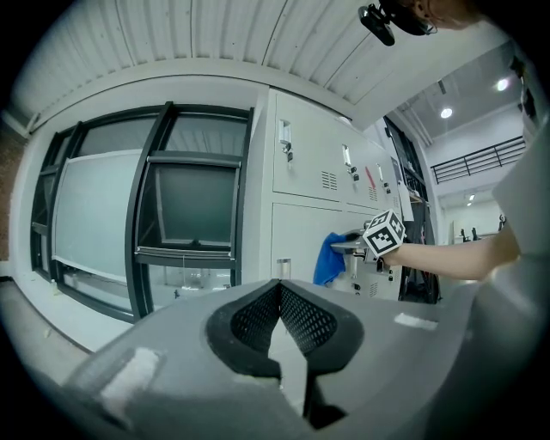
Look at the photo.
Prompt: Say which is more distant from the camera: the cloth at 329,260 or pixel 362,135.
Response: Pixel 362,135

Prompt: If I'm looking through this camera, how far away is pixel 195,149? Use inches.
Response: 42.6 inches

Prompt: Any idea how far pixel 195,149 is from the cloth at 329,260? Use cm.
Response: 145.4 centimetres

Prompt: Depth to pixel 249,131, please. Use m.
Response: 1.200 metres

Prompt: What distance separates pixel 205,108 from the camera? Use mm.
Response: 1052 millimetres

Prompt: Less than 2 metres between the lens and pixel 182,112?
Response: Yes

